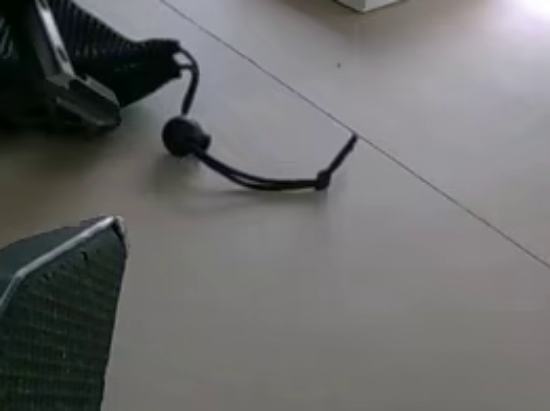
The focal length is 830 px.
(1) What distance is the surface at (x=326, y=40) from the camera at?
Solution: 445 millimeters
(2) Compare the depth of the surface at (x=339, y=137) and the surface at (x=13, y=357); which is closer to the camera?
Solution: The surface at (x=13, y=357)
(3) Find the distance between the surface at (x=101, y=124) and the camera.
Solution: 326 millimeters
